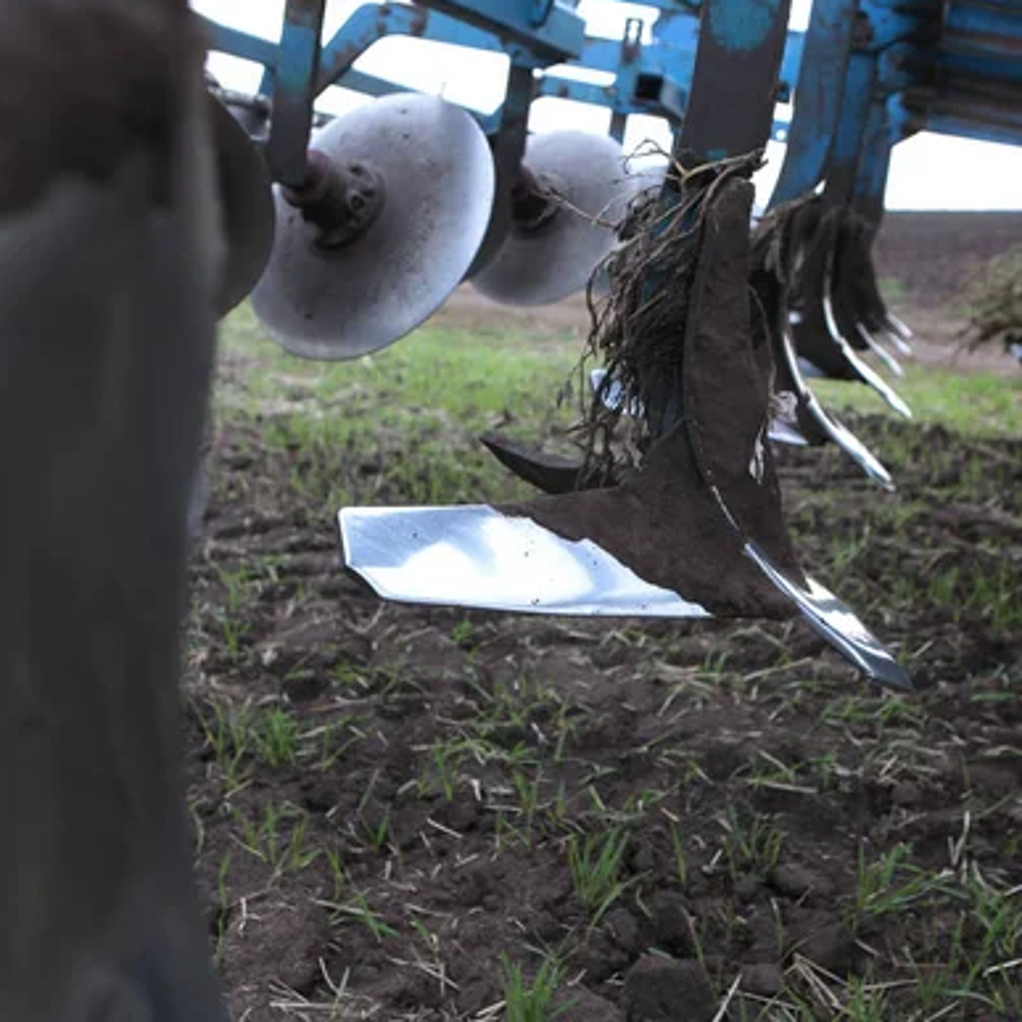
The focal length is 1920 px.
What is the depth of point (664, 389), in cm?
172.6
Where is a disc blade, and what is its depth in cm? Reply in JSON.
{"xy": [394, 241], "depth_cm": 257.8}
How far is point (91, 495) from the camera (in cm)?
105.4
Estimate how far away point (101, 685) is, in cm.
107.3
